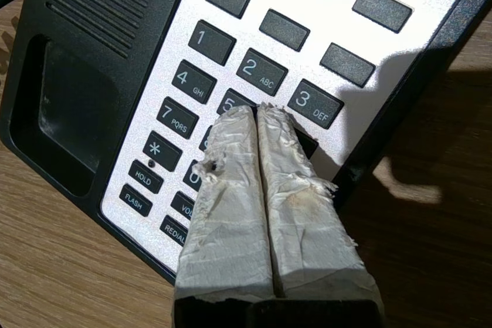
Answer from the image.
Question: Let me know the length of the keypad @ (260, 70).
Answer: 1.4 centimeters.

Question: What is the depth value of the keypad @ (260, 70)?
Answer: 12.0 centimeters.

